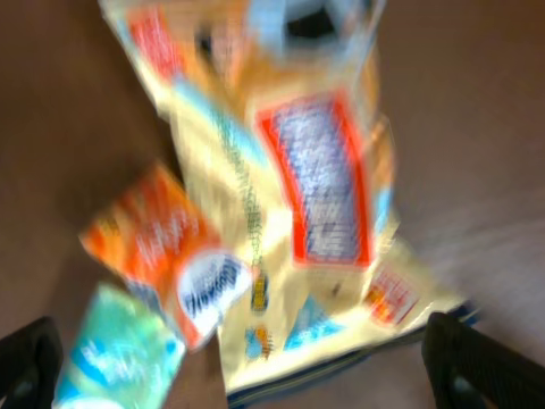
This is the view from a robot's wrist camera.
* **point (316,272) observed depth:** 19.0cm
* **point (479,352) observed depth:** 7.7cm
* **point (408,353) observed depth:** 23.5cm
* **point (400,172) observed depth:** 22.9cm
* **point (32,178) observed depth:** 18.9cm
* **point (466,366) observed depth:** 8.1cm
